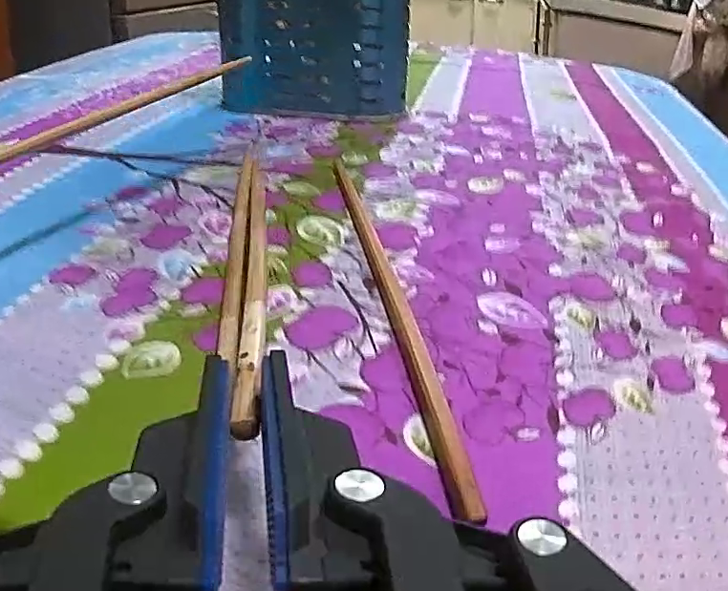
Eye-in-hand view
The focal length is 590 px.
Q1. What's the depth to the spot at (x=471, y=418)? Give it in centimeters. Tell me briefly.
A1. The spot at (x=471, y=418) has a depth from the camera of 16.9 centimeters.

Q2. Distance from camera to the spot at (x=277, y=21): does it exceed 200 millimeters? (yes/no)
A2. yes

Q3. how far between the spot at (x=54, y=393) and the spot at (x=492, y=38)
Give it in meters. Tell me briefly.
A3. The 3D distance between the spot at (x=54, y=393) and the spot at (x=492, y=38) comes to 3.195 meters.

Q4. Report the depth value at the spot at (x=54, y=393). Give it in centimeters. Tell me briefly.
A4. The range from the camera to the spot at (x=54, y=393) is 16.2 centimeters.

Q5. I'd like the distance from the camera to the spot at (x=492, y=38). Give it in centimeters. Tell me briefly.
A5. The camera sees the spot at (x=492, y=38) at a depth of 291.7 centimeters.

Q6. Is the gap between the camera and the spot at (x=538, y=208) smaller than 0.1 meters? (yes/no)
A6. no

